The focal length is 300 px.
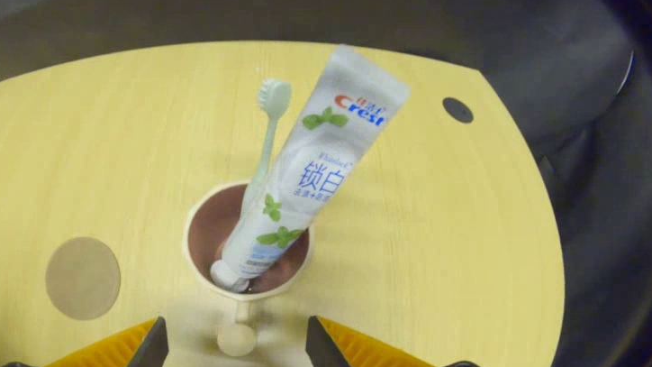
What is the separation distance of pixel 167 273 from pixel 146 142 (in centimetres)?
16.5

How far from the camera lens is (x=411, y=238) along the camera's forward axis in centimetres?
26.2

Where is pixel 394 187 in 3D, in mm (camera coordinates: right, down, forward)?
(69, 2, 290)

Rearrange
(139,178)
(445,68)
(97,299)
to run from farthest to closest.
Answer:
(445,68)
(139,178)
(97,299)

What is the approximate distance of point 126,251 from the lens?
0.203 meters

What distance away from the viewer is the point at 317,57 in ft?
1.323

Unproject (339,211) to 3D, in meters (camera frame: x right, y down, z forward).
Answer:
(0.013, 0.027, 0.263)

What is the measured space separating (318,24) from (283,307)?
0.430 meters

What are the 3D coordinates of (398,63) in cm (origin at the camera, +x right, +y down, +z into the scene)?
(12.8, -21.2, 43.1)

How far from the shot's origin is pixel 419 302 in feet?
0.756

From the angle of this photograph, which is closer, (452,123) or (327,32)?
(452,123)

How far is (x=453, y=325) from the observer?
0.736 ft

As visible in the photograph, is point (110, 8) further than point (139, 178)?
Yes

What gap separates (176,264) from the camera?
0.207 meters

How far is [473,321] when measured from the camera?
229 millimetres

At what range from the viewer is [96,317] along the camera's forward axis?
0.536 ft

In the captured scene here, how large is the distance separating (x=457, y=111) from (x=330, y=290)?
330 mm

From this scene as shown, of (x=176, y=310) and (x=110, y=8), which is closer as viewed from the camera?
(x=176, y=310)

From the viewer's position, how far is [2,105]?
269 millimetres

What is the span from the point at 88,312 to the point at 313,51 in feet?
1.518

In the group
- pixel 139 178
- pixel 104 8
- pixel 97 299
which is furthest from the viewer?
pixel 104 8

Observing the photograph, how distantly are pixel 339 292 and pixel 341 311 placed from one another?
0.017 meters
